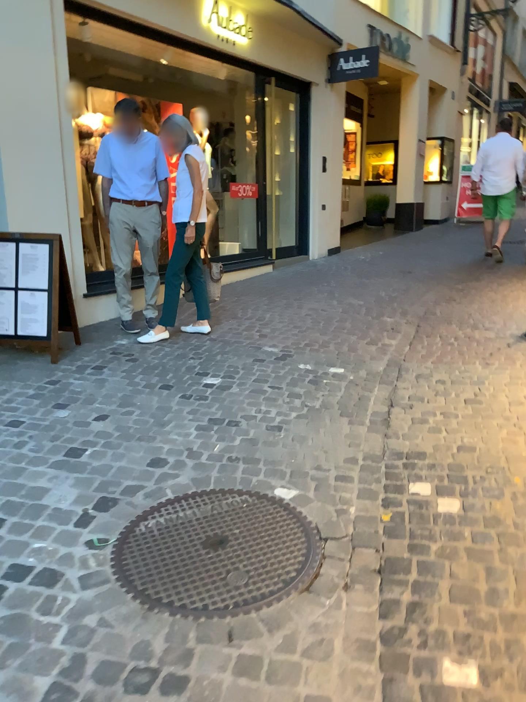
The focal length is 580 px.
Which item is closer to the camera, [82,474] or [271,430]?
[82,474]

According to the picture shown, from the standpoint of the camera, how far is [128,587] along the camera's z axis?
73.3 inches

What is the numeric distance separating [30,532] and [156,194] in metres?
3.16

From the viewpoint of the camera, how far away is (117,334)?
4652 mm

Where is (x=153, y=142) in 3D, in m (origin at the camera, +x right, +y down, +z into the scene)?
(-0.86, -1.60, 4.64)

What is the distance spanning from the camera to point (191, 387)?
11.6 ft

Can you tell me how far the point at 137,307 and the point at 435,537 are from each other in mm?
3321

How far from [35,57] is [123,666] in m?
4.07

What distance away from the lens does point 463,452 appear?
8.77 ft

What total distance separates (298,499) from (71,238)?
2863 mm

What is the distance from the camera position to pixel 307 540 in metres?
2.10

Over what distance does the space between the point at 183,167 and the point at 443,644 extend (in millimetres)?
3736

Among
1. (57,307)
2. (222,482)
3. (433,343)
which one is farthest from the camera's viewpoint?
(433,343)

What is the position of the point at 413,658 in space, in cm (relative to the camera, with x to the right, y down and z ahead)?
(41, 85, 157)

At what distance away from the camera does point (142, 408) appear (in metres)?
3.21

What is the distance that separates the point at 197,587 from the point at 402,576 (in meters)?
0.67

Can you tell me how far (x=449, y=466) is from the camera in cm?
256

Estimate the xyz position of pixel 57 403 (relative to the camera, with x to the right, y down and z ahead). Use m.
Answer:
(-1.15, 0.34, 3.28)

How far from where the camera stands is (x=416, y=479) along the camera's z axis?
2.47m

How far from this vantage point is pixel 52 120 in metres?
4.27

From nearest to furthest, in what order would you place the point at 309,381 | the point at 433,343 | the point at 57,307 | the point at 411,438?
the point at 411,438 < the point at 309,381 < the point at 57,307 < the point at 433,343

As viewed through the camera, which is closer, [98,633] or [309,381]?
[98,633]

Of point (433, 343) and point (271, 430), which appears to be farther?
point (433, 343)
